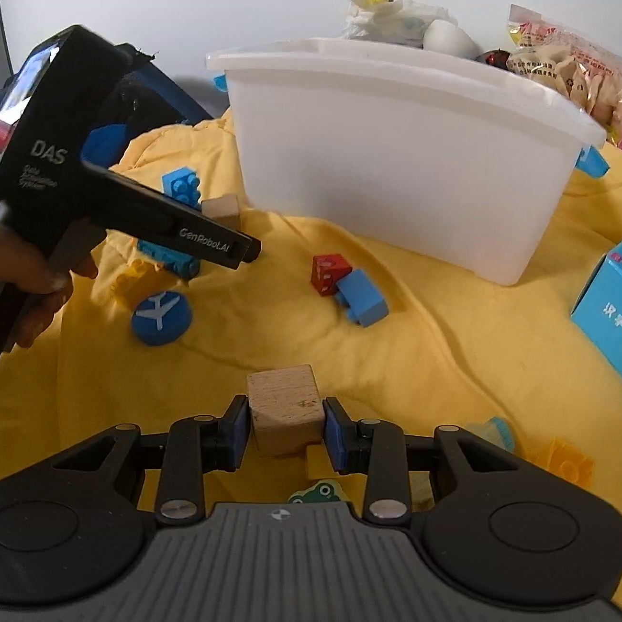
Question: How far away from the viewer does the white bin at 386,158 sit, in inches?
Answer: Approximately 7.9 inches.

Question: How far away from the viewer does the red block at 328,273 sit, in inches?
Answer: Approximately 8.4 inches.

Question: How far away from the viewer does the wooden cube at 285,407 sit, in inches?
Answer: Approximately 5.1 inches.

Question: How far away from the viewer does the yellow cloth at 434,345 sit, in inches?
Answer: Approximately 7.6 inches.

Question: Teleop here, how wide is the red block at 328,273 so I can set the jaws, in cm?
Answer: Approximately 2.1 centimetres.

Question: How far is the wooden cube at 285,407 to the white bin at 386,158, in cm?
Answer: Approximately 16.5 centimetres.

